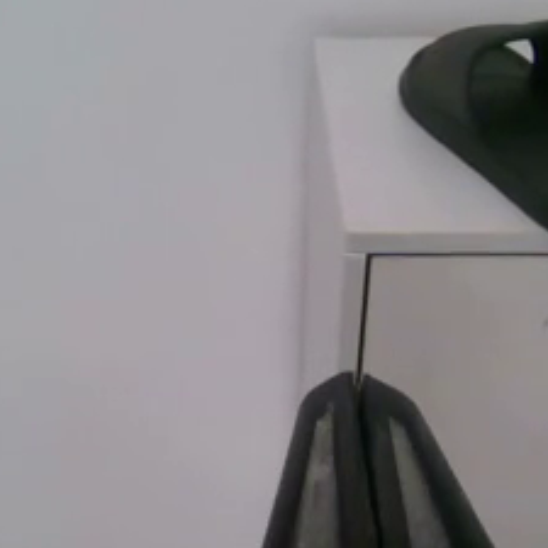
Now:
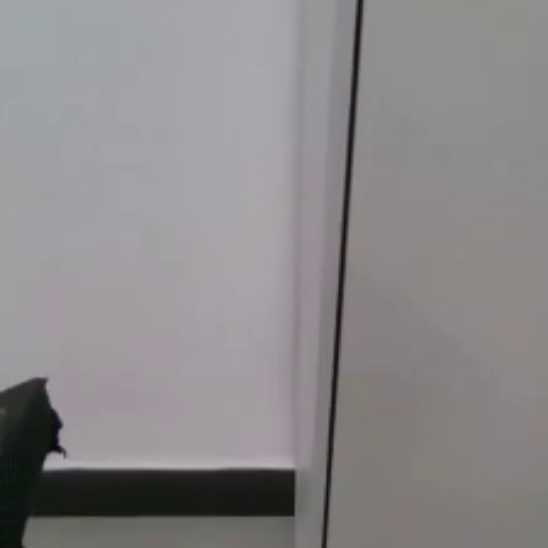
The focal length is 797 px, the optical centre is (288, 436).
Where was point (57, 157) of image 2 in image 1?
[87, 410]
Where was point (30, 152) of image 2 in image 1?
[64, 407]
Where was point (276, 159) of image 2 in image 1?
[279, 410]
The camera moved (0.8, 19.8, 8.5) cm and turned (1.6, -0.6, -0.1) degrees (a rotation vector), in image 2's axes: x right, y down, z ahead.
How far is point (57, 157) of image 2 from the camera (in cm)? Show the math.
In image 1: (87, 410)
Lens distortion: small
Without the rotation = (87, 410) rotated by (-1.6, 0.6, 0.1) degrees = (96, 432)
Disparity in y = 432 − 157 = 275 px
Pixels from centre = 432 − 436 = -4 px
Depth = (focal length × move down − pixels from centre × move ahead) / disparity = (797 × 19.8 − (-4) × 8.5) / 275 = (15780.6 − (-34)) / 275 = 15814.6 / 275 = 57.5 cm
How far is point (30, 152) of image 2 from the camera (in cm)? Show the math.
In image 1: (64, 407)
Lens distortion: small
Without the rotation = (64, 407) rotated by (-1.6, 0.6, 0.1) degrees = (73, 429)
Disparity in y = 429 − 152 = 277 px
Pixels from centre = 429 − 436 = -7 px
Depth = (focal length × move down − pixels from centre × move ahead) / disparity = (797 × 19.8 − (-7) × 8.5) / 277 = (15780.6 − (-59.5)) / 277 = 15840.1 / 277 = 57.2 cm
